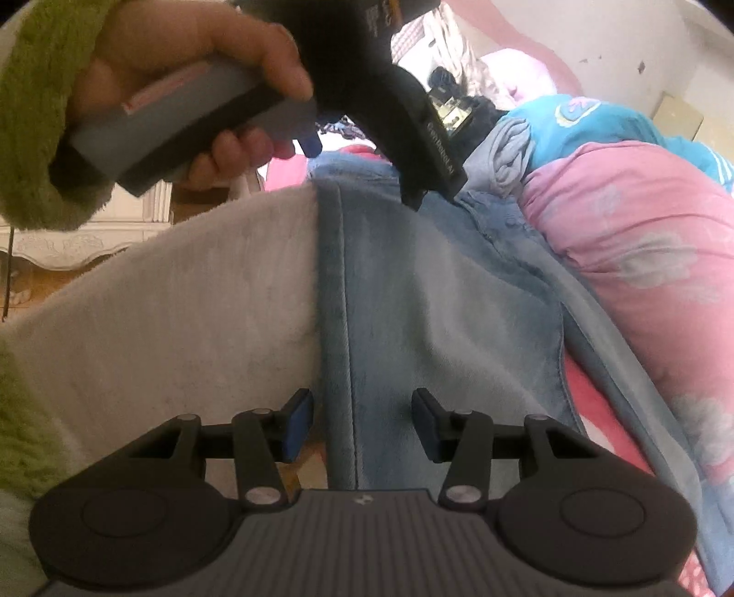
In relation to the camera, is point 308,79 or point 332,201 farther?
point 332,201

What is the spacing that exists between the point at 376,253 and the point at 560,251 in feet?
1.171

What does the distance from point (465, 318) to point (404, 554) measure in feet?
0.604

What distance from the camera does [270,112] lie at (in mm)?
131

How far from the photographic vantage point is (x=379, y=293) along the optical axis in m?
0.185

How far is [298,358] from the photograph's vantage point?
0.167m

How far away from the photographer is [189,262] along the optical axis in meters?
0.154

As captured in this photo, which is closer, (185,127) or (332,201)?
(185,127)

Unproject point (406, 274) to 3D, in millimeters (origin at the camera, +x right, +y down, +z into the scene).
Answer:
(25, -23, 200)

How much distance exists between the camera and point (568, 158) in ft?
1.311

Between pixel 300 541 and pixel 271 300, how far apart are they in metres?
0.135

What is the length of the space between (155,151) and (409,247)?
15.9 centimetres

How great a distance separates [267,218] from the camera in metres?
0.182

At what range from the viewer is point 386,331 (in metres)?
0.175

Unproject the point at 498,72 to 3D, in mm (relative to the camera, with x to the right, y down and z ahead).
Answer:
(313, -562, 607)

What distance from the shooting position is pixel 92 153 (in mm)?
84

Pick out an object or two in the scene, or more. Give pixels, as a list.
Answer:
- green sleeve [41,115]

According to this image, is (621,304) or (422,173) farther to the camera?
(621,304)
